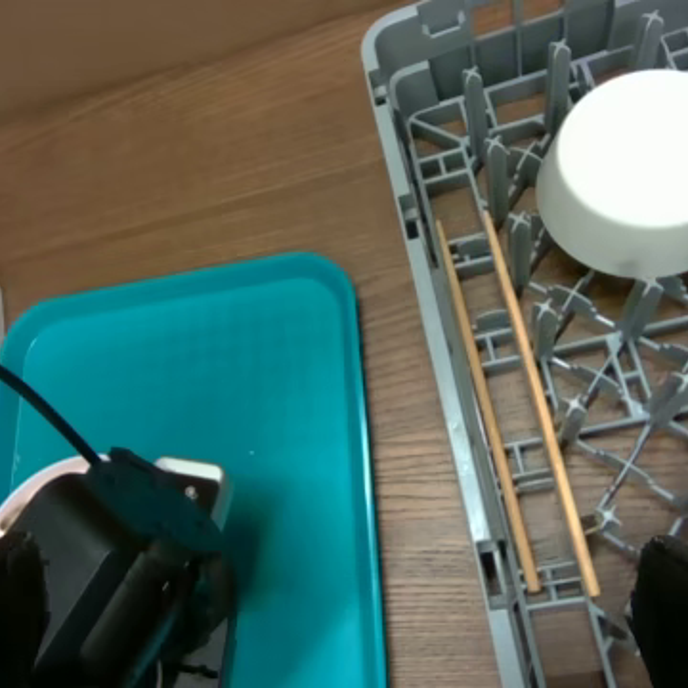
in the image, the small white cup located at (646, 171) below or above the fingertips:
above
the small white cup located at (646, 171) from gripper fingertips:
0.309 m
